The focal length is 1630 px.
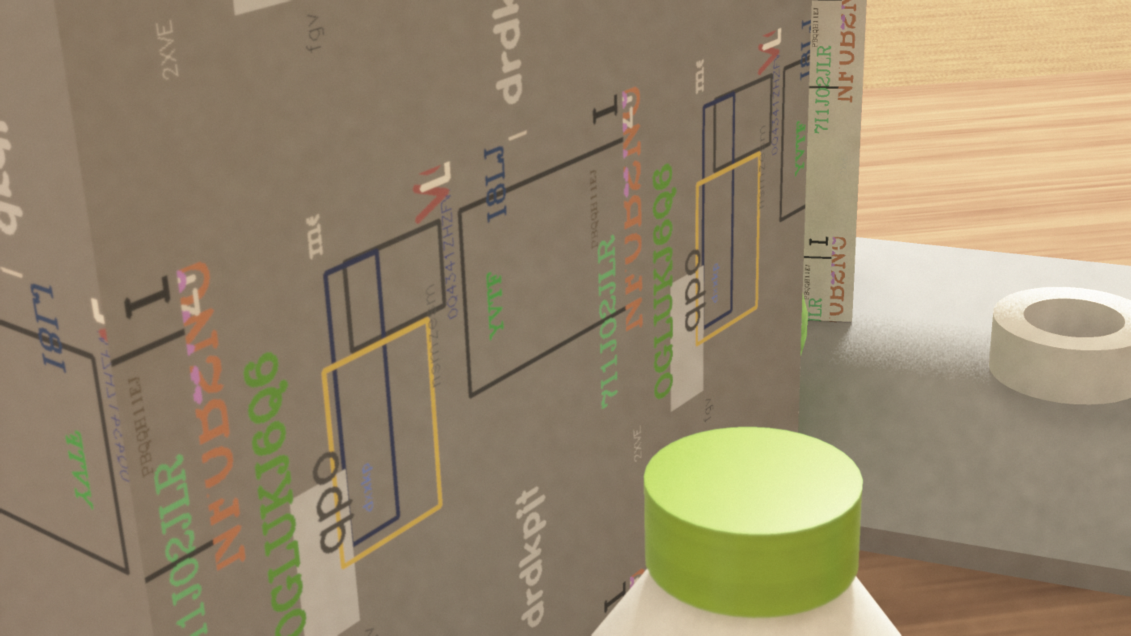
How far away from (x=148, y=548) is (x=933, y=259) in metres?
0.44

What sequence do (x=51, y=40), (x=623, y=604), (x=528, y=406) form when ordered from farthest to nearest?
(x=528, y=406) → (x=623, y=604) → (x=51, y=40)

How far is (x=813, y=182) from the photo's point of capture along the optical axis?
56.1 centimetres

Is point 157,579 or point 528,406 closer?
point 157,579

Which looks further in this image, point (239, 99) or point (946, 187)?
point (946, 187)

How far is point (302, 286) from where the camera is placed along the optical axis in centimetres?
26.0

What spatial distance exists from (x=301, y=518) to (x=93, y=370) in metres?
0.05

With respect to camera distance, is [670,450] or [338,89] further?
[338,89]

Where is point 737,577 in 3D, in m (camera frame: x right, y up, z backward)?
(0.023, -0.034, -0.215)

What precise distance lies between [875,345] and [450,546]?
0.29 meters

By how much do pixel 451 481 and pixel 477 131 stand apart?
6.6 centimetres

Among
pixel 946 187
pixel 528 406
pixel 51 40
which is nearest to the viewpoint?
pixel 51 40

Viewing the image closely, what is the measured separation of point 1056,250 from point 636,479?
359mm

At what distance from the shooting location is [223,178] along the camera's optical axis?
0.24 metres

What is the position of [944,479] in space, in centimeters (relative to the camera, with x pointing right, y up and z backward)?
(11.1, -4.7, -47.6)

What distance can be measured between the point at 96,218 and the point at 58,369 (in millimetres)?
29

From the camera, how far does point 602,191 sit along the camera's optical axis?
0.32 metres

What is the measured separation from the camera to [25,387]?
249 mm

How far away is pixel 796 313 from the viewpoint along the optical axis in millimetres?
399

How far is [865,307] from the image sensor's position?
592 millimetres

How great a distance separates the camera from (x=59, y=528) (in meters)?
0.26

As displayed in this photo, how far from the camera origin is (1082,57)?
4.35m

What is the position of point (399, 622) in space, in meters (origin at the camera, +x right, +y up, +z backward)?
(-0.031, -0.056, -0.300)
